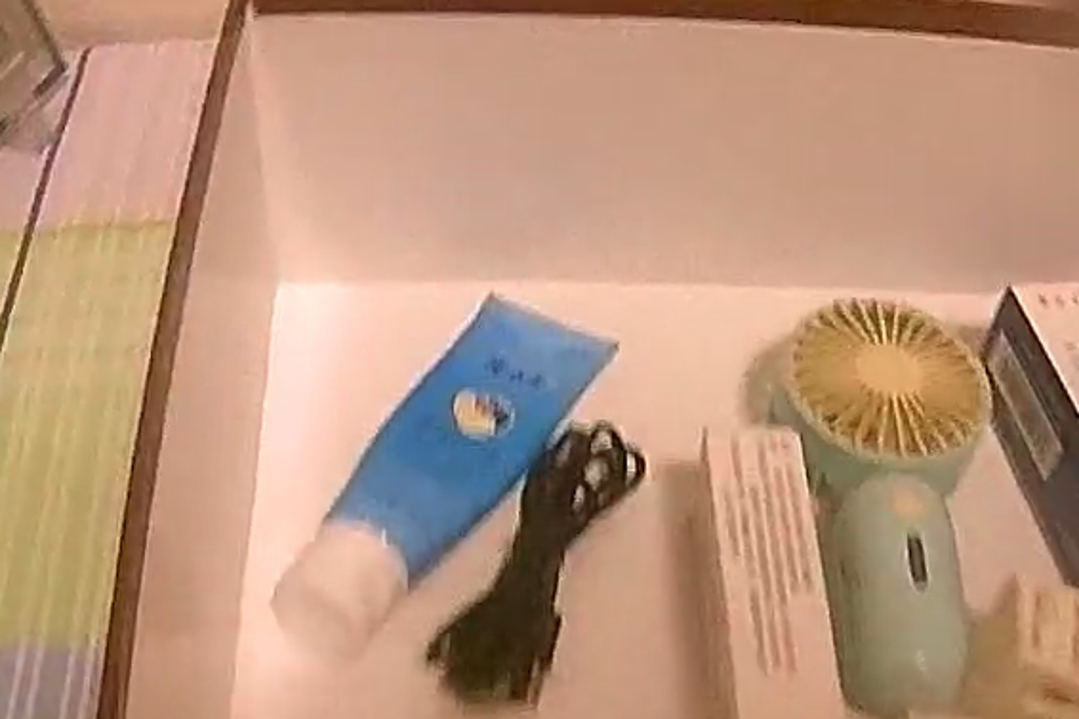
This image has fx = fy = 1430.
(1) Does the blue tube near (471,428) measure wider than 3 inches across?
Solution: No.
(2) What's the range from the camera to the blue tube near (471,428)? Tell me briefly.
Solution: 16.0 inches.
